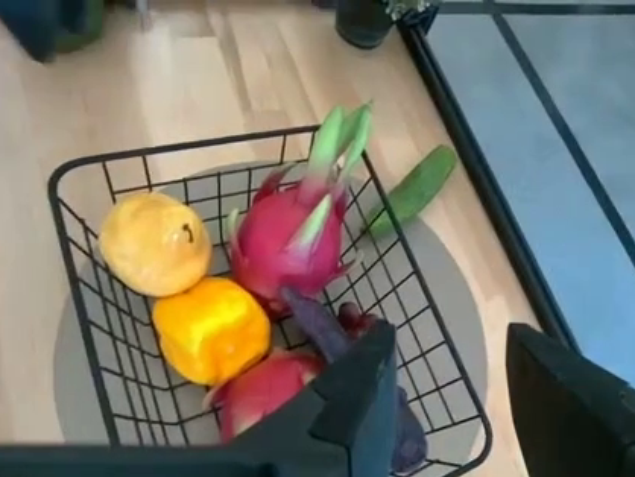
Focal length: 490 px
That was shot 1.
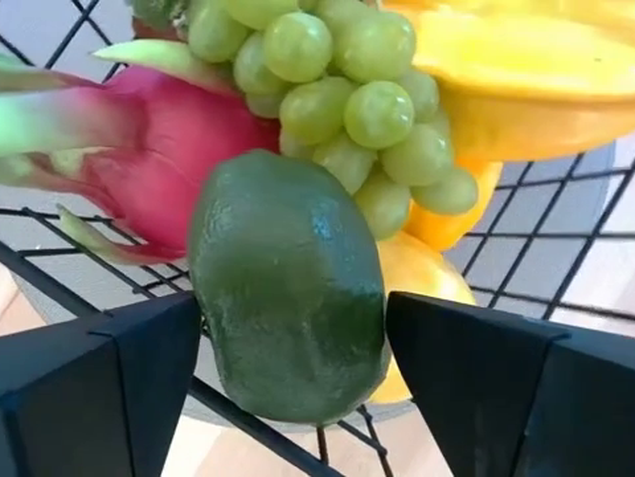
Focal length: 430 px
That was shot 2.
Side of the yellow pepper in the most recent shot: right.
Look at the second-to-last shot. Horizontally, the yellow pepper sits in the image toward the left.
